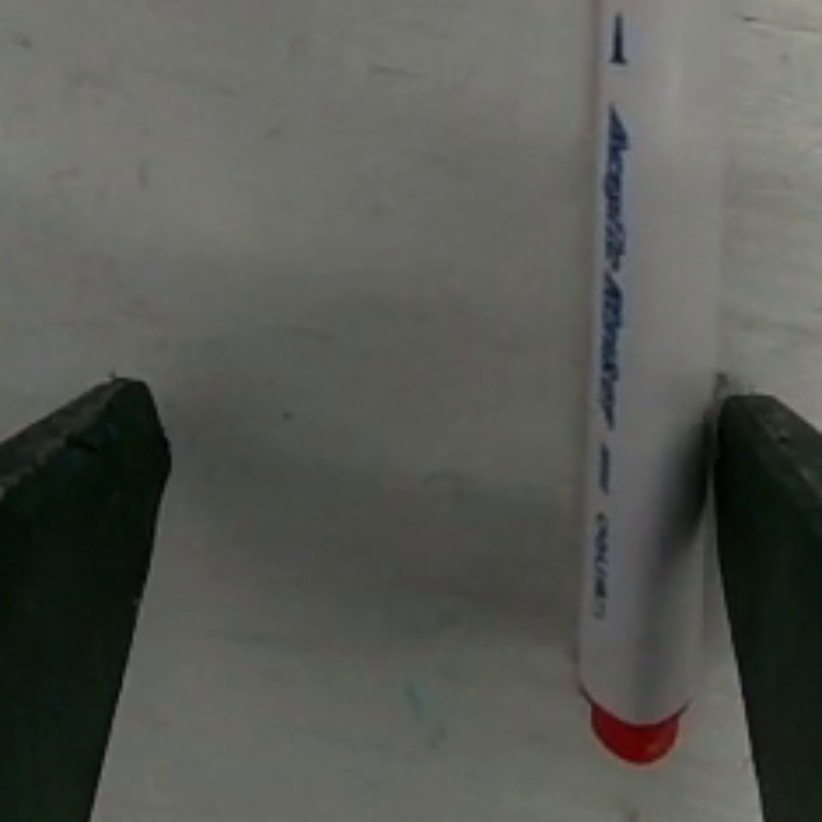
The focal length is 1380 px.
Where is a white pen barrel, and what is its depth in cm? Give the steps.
Pixel: (659, 288)
Edges: (594, 295), (717, 299)
Size in pixels = sqrt((717 - 594)^2 + (299 - 295)^2) = 123 px
Actual size: about 1.3 cm
Depth = focal length * actual size / size in pixels = 1380 * 1.3 / 123 = 14.6 cm
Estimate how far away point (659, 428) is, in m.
0.145
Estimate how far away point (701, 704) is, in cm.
16.1
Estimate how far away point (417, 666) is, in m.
0.161
